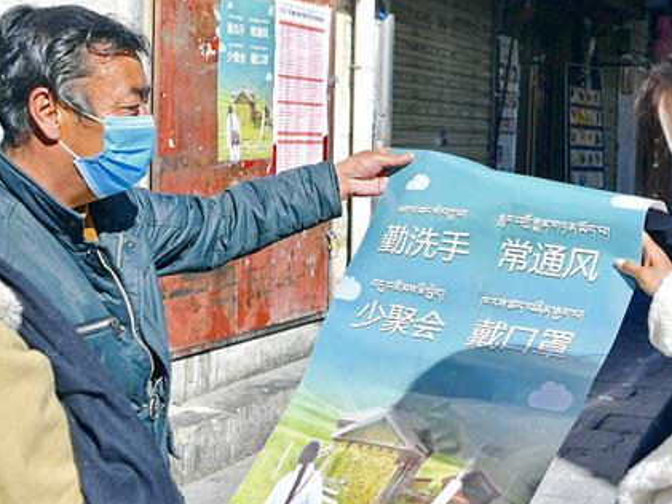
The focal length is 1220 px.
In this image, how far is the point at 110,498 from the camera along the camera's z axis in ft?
5.40

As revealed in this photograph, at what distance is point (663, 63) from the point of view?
166 cm

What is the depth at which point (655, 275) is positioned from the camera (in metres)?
2.10

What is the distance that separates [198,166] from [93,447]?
15.2 ft

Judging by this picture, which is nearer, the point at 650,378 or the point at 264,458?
the point at 264,458

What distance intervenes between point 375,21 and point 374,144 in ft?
2.61

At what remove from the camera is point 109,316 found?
2353 mm

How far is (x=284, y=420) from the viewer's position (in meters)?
2.29

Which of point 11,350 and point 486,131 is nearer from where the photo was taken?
point 11,350

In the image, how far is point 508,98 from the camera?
11.6 m

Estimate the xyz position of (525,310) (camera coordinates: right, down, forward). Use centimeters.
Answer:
(33, 10, 210)

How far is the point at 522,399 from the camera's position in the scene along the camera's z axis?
6.66 feet

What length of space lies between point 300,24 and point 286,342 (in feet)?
6.17

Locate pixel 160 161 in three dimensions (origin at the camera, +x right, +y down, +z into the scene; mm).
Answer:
(-827, -423, 5838)

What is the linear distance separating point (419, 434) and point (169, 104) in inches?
157

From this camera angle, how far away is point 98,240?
257cm

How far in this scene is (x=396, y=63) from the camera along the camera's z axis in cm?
897

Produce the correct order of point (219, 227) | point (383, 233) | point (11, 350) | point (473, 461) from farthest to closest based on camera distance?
point (219, 227)
point (383, 233)
point (473, 461)
point (11, 350)

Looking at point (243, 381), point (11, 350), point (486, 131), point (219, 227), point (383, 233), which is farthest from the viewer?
point (486, 131)

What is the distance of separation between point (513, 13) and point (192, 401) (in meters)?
6.61

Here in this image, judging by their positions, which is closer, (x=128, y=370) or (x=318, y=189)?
(x=128, y=370)

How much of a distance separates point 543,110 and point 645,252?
1163 cm

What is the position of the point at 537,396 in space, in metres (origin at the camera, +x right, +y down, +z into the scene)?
(0.33, 0.24, 2.01)
